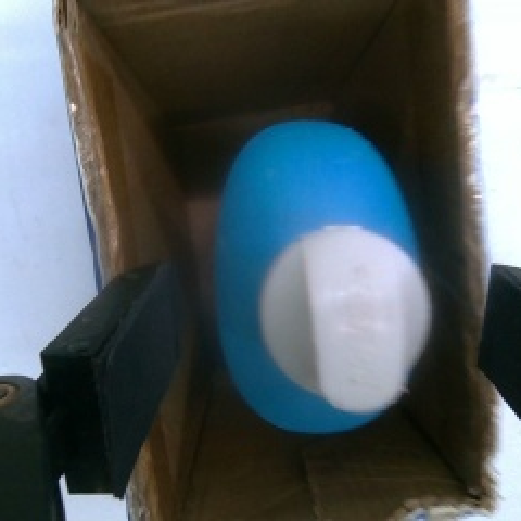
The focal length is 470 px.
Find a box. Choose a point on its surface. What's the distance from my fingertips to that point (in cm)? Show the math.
Where the fingertips would meet: pixel (322, 292), depth ≈ 11.4 cm
Box: pixel (192, 70), depth ≈ 17.9 cm
Forward = object depth − fingertip depth = 17.9 − 11.4 = 6.5 cm
Right of the fingertips ≈ -4.4 cm
Down from the fingertips ≈ -8.0 cm
Total distance = √(forward² + right² + down²) = √(6.5² + (-4.4)² + (-8.0)²) = 11.2 cm
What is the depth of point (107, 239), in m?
0.12
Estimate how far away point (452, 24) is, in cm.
12.0
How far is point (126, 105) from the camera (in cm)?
15.3
